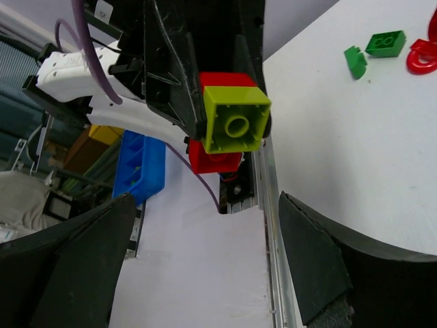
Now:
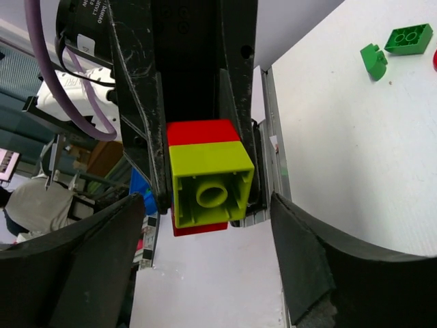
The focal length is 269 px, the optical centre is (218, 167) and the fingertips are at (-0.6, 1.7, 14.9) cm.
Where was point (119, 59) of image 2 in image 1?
[155, 18]
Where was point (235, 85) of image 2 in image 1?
[250, 46]
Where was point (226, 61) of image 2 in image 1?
[242, 28]
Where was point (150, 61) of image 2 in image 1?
[182, 22]
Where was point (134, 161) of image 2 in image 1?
[160, 110]
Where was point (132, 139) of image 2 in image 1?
[154, 94]
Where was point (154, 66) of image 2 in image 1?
[186, 26]
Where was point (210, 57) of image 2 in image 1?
[225, 27]
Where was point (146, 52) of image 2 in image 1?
[179, 14]
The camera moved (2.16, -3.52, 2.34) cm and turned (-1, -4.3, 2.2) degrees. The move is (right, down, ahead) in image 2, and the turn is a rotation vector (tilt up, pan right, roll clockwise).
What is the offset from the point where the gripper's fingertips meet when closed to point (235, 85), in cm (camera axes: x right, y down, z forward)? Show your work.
In image 1: (250, 46)
Lens distortion: small
With the camera's turn undone = (250, 46) rotated by (1, 4.3, -2.2) degrees = (266, 37)
Shift in y = 37 - 85 = -48 px
Pixels from centre = 37 - 167 = -130 px
Depth = (focal length * move down - pixels from centre * move ahead) / shift = (269 * (-3.52) - (-130) * 2.34) / (-48) = (-946.88 - (-304.2)) / (-48) = -642.68 / (-48) = 13.4 cm
Right of the camera = (x - centre x) * depth / focal length = (235 - 218) * 13.4 / 269 = 0.8 cm
Down from the camera = (y - centre y) * depth / focal length = (85 - 167) * 13.4 / 269 = -4.1 cm
From the fingertips = (right, down, depth) - fingertips = (0.8, -4.1, 13.4) - (-0.6, 1.7, 14.9) = (1.4, -5.8, -1.5) cm
Is that point where the fingertips would close? no
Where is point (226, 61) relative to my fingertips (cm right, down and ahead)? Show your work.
In image 1: (242, 28)
Lens distortion: small
With the camera's turn undone = (242, 28) rotated by (1, 4.3, -2.2) degrees = (257, 19)
Shift in y = 19 - 61 = -42 px
Pixels from centre = 19 - 167 = -148 px
Depth = (focal length * move down - pixels from centre * move ahead) / shift = (269 * (-3.52) - (-148) * 2.34) / (-42) = (-946.88 - (-346.32)) / (-42) = -600.56 / (-42) = 14.3 cm
Right of the camera = (x - centre x) * depth / focal length = (226 - 218) * 14.3 / 269 = 0.4 cm
Down from the camera = (y - centre y) * depth / focal length = (61 - 167) * 14.3 / 269 = -5.6 cm
From the fingertips = (right, down, depth) - fingertips = (0.4, -5.6, 14.3) - (-0.6, 1.7, 14.9) = (1.0, -7.3, -0.6) cm
Is that point where the fingertips would close? no
